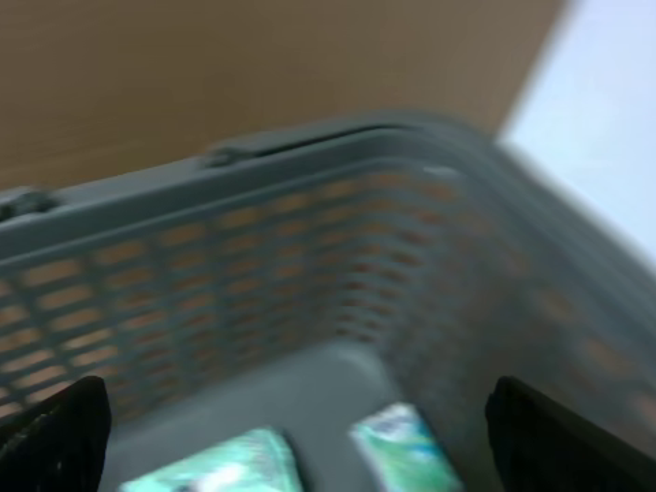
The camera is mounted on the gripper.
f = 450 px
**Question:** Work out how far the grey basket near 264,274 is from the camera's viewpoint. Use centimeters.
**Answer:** 32.2 cm.

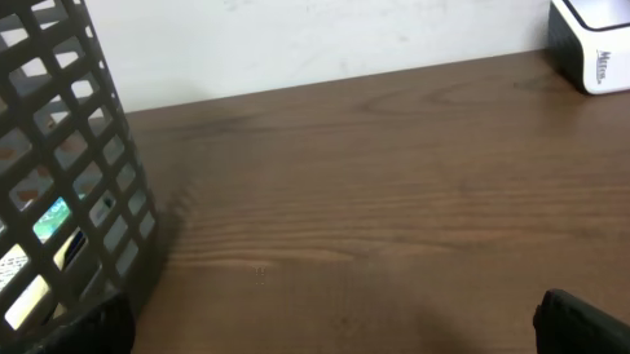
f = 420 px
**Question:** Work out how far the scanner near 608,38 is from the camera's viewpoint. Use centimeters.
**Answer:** 40.9 cm.

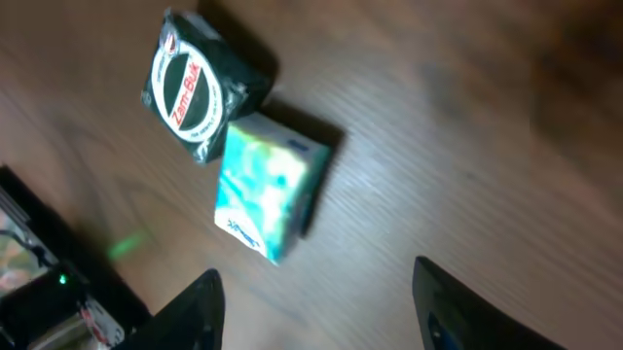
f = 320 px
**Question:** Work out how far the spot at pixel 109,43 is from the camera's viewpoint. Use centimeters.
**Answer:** 23.2 cm.

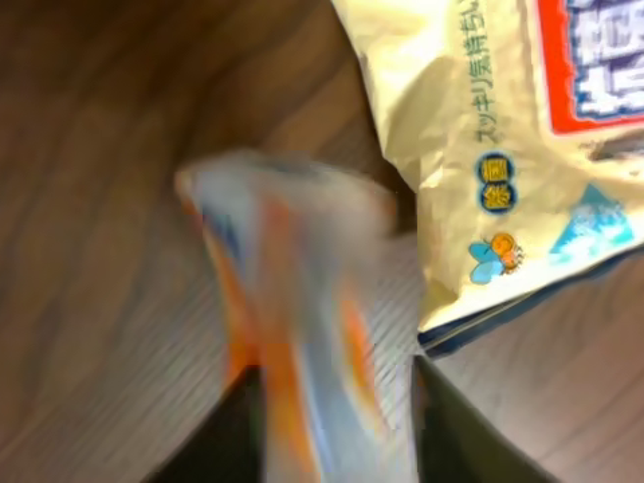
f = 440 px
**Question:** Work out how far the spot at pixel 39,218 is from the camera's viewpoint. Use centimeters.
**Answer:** 15.1 cm.

